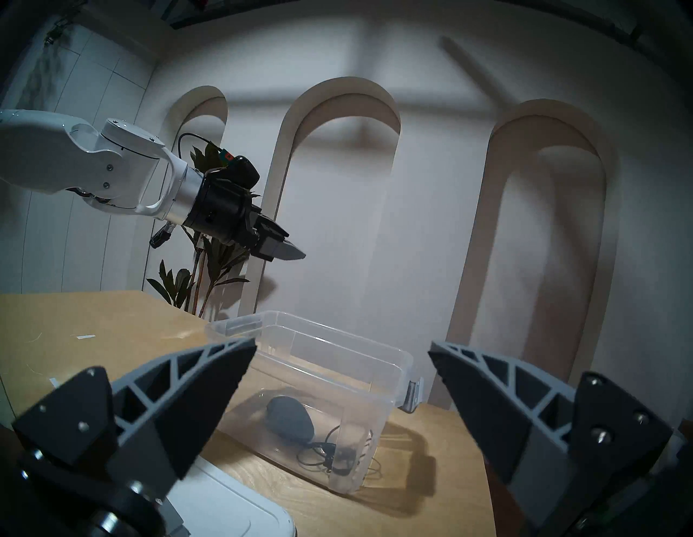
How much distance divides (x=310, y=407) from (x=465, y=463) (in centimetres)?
31.9

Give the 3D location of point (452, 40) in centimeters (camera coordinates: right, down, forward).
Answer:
(68.7, -142.8, 140.2)

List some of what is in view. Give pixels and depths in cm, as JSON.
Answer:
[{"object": "mouse", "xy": [290, 417], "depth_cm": 31.3}]

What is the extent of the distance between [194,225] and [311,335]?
0.283 meters

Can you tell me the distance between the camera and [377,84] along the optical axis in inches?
60.37

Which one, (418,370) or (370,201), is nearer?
(418,370)

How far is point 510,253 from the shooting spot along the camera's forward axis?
1.456 metres

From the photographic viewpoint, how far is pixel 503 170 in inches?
58.40

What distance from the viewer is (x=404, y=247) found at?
1.442 m

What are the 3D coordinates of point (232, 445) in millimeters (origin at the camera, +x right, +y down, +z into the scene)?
(-159, 256, 345)

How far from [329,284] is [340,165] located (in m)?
0.809

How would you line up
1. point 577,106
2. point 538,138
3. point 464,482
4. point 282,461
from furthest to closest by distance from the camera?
point 538,138 > point 577,106 > point 464,482 > point 282,461

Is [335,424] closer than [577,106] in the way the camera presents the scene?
Yes

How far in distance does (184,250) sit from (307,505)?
7.558 ft

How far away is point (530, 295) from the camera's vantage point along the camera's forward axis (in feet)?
4.631

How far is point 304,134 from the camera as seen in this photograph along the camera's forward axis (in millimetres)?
1863

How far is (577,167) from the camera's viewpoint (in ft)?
4.414

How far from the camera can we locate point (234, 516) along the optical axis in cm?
22.5
